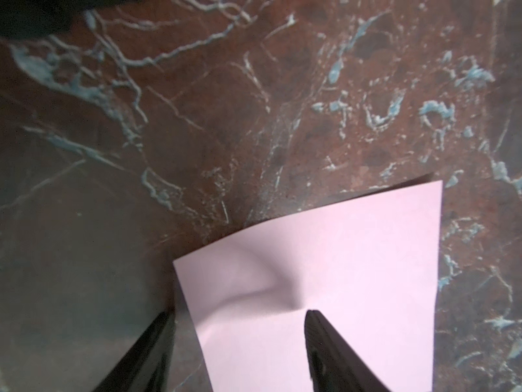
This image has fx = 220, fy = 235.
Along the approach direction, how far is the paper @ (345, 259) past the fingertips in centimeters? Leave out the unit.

1.6

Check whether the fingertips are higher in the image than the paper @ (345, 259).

no

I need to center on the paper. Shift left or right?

right

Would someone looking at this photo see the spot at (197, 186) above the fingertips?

yes

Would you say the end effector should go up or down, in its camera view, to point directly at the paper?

up

